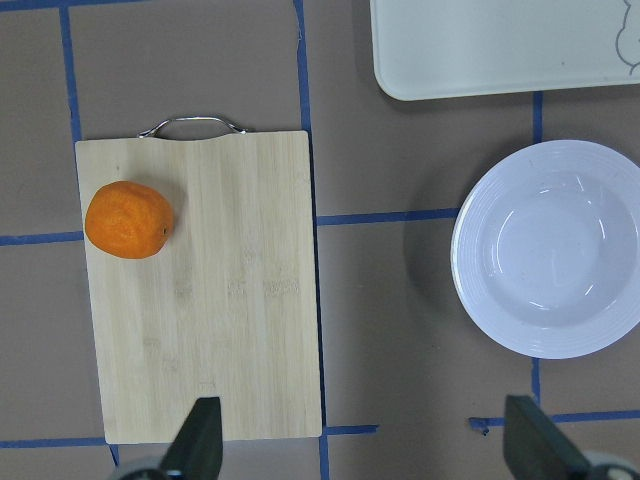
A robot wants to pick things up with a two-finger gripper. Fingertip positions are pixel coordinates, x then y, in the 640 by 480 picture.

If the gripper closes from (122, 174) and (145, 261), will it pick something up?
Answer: Yes

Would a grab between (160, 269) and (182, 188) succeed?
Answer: No

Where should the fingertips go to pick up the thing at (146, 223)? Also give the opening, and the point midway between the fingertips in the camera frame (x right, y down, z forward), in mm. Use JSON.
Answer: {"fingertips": [[117, 173], [148, 263]], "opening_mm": 90, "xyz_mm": [-186, -18, 446]}

